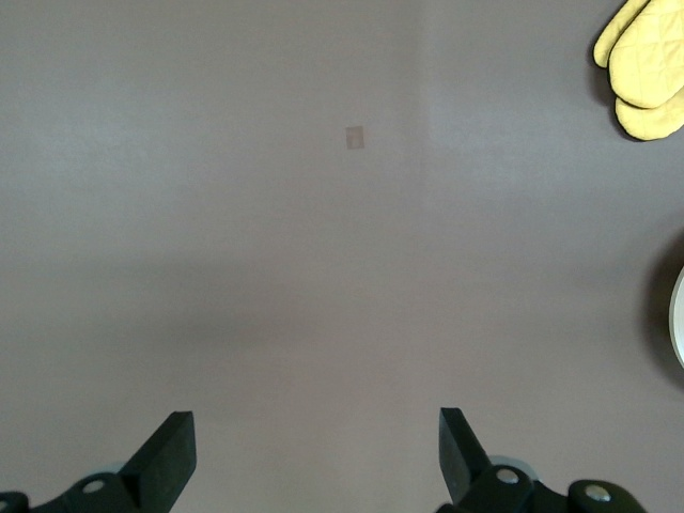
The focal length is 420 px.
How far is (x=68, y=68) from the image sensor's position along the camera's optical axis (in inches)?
21.78

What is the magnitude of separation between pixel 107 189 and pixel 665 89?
2.472 feet

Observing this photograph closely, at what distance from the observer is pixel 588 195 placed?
57.0 cm

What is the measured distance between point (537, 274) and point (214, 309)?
0.465 metres

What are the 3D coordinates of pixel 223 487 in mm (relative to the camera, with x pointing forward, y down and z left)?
(642, 354, 190)

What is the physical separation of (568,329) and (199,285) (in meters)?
0.538

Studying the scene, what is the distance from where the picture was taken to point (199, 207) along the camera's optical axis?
579mm

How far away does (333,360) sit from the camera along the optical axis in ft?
1.993

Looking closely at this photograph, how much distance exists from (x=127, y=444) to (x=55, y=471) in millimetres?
127

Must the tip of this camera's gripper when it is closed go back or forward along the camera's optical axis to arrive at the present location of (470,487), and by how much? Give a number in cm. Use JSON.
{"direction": "back", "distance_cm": 5.7}

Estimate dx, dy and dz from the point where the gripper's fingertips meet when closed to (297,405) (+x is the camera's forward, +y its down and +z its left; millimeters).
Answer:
(455, 154, 61)

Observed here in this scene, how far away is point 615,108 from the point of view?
1.809 feet

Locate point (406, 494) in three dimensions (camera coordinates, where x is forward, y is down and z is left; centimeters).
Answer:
(64.0, 36.3, -9.5)

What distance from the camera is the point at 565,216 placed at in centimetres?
57.4

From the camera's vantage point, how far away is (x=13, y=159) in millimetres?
572

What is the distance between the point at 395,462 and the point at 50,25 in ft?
2.567

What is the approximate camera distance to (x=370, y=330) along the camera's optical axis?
0.600 metres

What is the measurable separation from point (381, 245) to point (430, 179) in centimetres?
11.3

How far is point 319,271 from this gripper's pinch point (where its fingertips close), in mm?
427

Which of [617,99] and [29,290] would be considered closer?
[617,99]

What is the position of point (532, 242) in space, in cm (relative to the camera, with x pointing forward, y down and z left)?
(58.0, -2.7, -26.3)

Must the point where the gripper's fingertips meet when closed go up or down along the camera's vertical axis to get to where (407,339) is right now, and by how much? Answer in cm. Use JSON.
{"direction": "down", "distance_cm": 5.1}

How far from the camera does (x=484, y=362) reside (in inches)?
23.88

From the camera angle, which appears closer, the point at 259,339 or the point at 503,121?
the point at 503,121

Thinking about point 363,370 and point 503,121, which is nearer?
point 503,121
